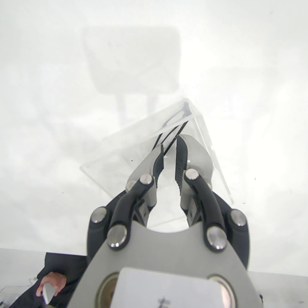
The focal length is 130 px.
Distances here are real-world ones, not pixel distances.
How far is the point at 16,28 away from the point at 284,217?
354mm

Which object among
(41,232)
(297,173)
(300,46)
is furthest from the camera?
(41,232)

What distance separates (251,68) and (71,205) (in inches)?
10.09

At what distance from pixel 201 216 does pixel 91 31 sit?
13.5 cm

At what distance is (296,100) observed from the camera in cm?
9.5

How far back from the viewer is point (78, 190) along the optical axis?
0.182 metres

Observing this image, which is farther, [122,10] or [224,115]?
[224,115]

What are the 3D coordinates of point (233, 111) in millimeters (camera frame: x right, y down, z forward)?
(71, -38, 106)

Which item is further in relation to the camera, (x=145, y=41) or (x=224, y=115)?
(x=224, y=115)

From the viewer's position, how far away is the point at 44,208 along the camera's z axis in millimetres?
208

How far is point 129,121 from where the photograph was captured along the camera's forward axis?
4.74 inches

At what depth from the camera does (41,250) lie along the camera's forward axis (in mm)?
292

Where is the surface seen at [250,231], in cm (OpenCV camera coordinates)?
(16.1, 12.7, 20.9)

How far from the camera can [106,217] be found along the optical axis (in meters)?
0.076

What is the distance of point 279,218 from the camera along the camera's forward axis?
0.605 feet

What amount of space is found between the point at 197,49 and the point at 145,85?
0.153 ft

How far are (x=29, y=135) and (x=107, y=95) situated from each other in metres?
0.091

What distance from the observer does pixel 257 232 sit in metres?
0.210

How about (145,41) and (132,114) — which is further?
(132,114)

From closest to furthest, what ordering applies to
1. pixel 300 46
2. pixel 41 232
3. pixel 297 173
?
pixel 300 46
pixel 297 173
pixel 41 232

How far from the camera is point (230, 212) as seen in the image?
70mm

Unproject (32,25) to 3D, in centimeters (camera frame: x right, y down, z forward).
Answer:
(-8.1, -8.6, 8.9)

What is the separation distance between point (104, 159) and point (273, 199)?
0.223m
